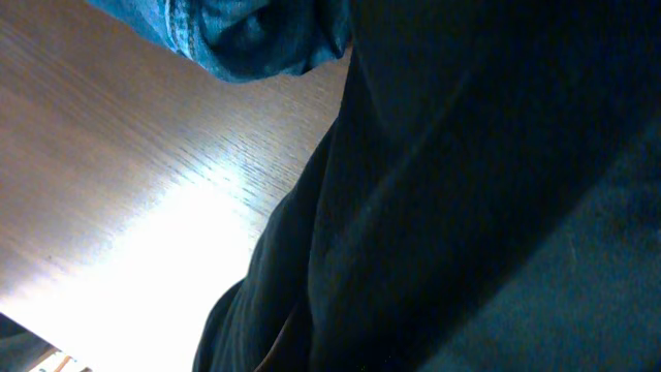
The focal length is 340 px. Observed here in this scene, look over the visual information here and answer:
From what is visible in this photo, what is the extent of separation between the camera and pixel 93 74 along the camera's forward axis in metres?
0.24

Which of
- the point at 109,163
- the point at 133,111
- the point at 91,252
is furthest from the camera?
the point at 91,252

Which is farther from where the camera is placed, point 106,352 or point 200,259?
point 106,352

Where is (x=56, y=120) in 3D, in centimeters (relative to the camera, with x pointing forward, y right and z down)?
(27.7, -23.0, -5.5)

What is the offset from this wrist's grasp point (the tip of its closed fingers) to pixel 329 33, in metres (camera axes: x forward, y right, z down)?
(0.067, 0.000, -0.108)

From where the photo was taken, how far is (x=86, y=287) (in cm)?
37.5

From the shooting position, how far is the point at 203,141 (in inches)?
9.31

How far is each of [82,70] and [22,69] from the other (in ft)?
0.22

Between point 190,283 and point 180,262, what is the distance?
0.076 feet

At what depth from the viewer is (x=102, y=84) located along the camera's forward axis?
9.66 inches

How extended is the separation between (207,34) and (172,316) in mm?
309

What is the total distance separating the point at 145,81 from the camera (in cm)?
23.2

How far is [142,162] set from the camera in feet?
0.87

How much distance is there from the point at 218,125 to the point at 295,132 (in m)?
0.06

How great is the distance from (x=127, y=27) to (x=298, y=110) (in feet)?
0.42

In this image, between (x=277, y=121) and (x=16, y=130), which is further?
(x=16, y=130)

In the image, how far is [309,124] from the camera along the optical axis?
20.5 centimetres

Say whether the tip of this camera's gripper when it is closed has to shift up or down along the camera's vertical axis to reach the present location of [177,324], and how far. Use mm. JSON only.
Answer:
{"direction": "down", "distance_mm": 110}

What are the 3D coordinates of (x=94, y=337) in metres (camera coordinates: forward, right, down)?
(0.419, -0.300, 0.190)

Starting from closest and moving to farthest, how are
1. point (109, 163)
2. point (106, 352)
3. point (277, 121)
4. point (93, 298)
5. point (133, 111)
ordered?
point (277, 121)
point (133, 111)
point (109, 163)
point (93, 298)
point (106, 352)

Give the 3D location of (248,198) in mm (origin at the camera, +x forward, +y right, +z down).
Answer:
(245, -61, 9)

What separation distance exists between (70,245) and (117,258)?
6.4 cm

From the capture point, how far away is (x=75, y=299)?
393 millimetres

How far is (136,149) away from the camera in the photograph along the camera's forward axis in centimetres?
26.1

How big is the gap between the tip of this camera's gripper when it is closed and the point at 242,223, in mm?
176

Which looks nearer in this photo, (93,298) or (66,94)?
(66,94)
